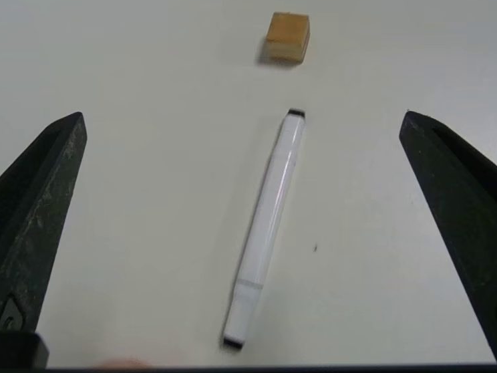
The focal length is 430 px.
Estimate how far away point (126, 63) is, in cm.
34.5
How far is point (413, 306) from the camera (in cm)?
24.8
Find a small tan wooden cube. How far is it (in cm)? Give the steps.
Location: (286, 45)
Edges: (283, 62), (291, 13)
Size in the image = sqrt((291 - 283)**2 + (62 - 13)**2) = 50 px
Physical size ~ 3.5 cm
Depth = focal length * physical size / size in the image = 430 * 3.5 / 50 = 30.1 cm
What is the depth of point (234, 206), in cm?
28.8
